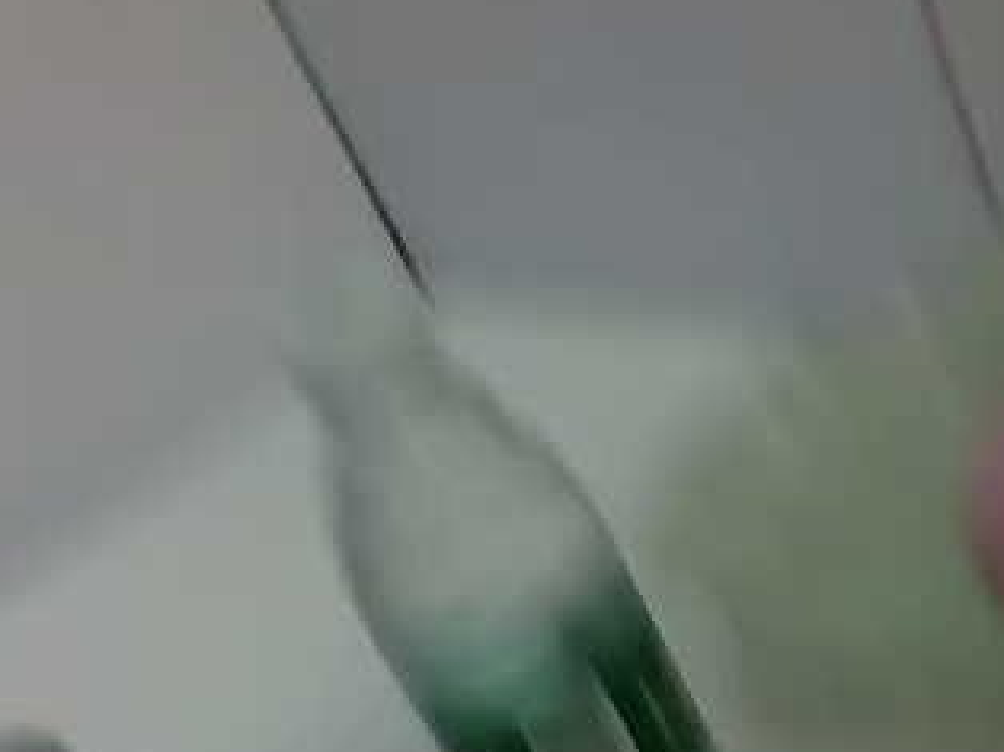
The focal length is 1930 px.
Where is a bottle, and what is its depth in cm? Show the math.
Location: (519, 648)
Opposite edges: (373, 634), (592, 509)
Apparent span = √((592 - 373)² + (634 - 509)²) = 252 px
Real span ≈ 5.7 cm
Depth = focal length × real span / apparent span = 1930 × 5.7 / 252 = 43.7 cm
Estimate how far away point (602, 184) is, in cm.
77.9
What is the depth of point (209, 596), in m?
0.846
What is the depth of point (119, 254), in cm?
88.1
